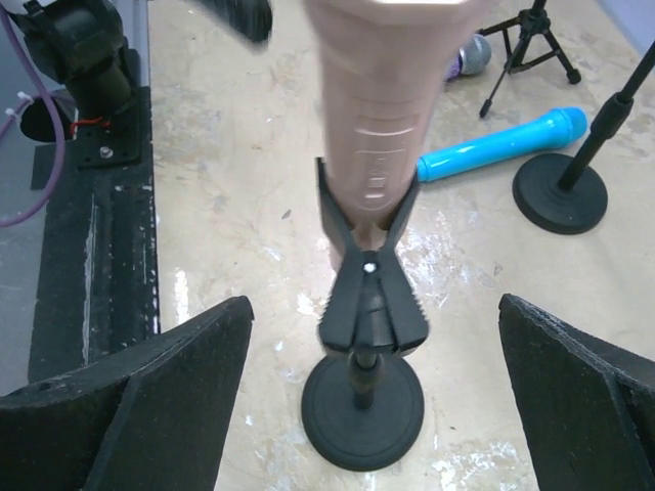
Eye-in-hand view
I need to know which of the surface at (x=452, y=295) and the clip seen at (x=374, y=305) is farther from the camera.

surface at (x=452, y=295)

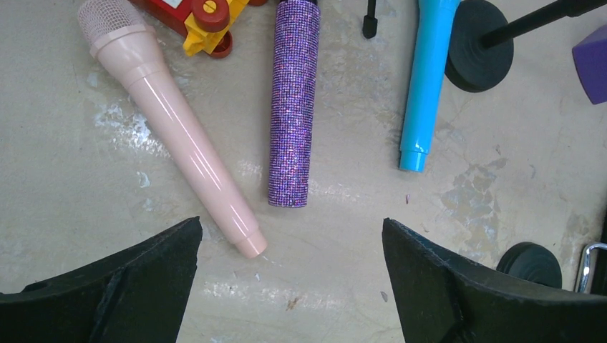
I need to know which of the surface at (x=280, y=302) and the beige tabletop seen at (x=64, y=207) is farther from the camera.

surface at (x=280, y=302)

